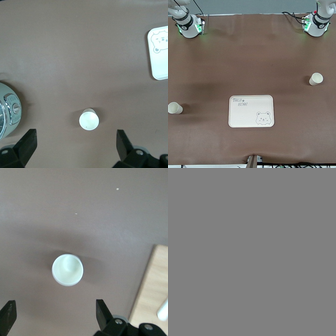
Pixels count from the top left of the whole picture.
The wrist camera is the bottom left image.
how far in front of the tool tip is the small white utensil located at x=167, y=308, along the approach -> 17.8 centimetres
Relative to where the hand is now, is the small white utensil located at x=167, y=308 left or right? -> right
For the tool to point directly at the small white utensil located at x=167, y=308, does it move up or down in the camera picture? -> down
